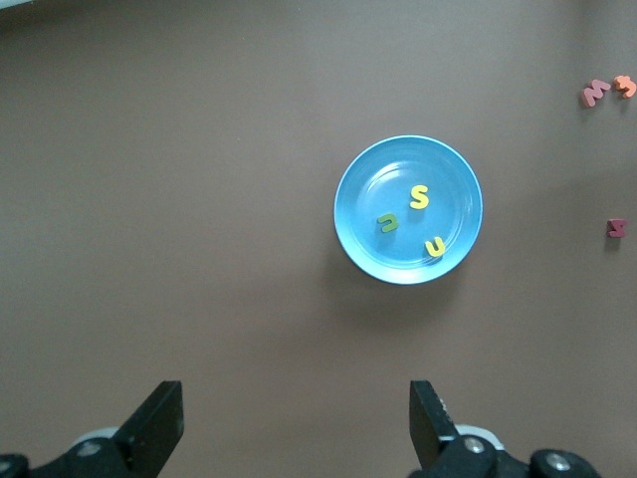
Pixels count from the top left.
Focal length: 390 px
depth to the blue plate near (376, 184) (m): 0.523
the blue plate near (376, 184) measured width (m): 0.195
